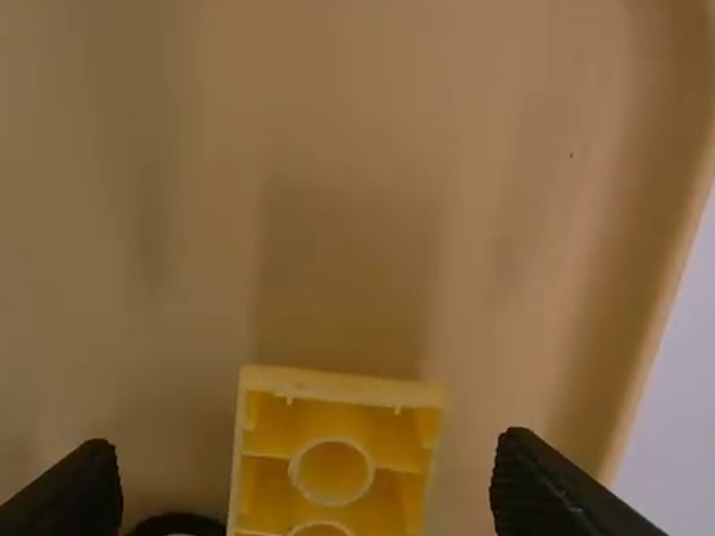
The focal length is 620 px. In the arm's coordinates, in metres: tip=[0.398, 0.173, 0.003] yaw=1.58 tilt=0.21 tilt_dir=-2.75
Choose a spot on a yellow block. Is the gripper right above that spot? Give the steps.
Yellow block: pixel (325, 509)
Where the gripper would land: (308, 457)
Error right in the picture ≈ 0.003 m
Error up in the picture ≈ -0.011 m
Picture right, in the arm's axes = (cos(yaw), sin(yaw)) = (cos(1.58), sin(1.58)) = (-0.009, 1.000)
Picture up, in the arm's axes = (-sin(yaw), cos(yaw)) = (-1.000, -0.009)
Move = error right × picture right + error up × picture up = 0.003 × (-0.009, 1.000) + (-0.011) × (-1.000, -0.009) = (0.011, 0.003) m
Target = tip + move = (0.398, 0.173) + (0.011, 0.003) = (0.409, 0.176) m
Length of the move = √(0.011² + 0.003²) = 0.011 m
Lined up (within 0.02 m)? 0.011 < 0.02, so yes
